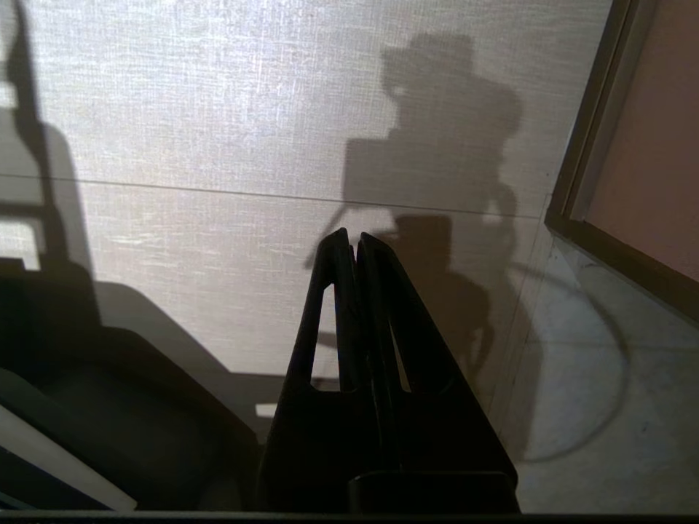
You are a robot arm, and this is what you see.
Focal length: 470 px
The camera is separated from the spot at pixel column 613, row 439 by 55.3cm.
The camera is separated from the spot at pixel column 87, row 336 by 47.2cm.
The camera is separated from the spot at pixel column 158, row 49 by 37.5cm.
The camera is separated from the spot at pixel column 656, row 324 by 49.7cm.
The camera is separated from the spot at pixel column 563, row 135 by 41.4cm.
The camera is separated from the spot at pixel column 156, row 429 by 42.4cm.
